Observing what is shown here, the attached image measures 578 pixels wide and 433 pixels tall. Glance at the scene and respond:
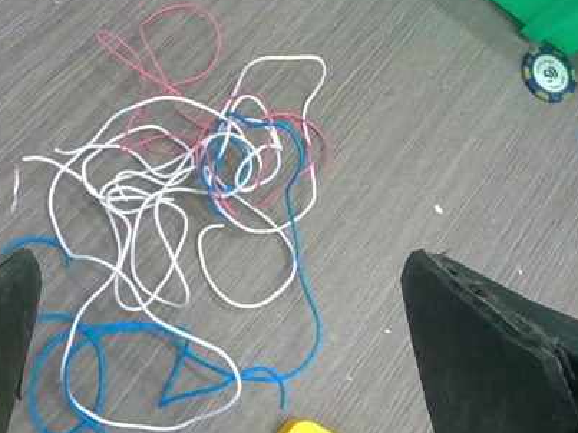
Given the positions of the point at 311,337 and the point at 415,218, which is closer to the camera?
the point at 311,337

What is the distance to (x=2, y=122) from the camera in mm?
319

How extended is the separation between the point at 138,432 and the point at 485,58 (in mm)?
315

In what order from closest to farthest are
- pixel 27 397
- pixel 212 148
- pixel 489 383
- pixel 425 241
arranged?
pixel 489 383 → pixel 27 397 → pixel 212 148 → pixel 425 241

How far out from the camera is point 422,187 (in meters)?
0.38

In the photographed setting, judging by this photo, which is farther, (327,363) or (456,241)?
(456,241)

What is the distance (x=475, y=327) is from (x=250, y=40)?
29.4cm

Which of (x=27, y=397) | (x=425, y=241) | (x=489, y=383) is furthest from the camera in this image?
(x=425, y=241)

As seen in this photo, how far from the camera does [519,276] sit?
0.39 m

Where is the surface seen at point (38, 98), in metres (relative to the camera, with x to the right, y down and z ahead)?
(-0.138, -0.065, 0.327)

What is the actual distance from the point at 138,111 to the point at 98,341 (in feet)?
0.42

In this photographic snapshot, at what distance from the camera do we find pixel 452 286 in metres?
0.12

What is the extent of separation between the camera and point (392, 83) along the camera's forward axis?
0.39 metres

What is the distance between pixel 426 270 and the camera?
13.5 cm

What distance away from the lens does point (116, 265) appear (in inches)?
12.57

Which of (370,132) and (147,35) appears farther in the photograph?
(370,132)

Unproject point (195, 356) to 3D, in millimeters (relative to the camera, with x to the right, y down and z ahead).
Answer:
(-48, 72, 319)

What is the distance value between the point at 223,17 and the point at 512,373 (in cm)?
31.6

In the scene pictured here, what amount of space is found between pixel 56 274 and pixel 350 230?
0.16 m

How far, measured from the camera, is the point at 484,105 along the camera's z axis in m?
0.41

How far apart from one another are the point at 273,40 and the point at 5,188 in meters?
0.18

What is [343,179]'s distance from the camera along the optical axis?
0.37m

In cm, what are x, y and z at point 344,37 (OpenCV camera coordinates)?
(3.5, -11.3, 39.0)
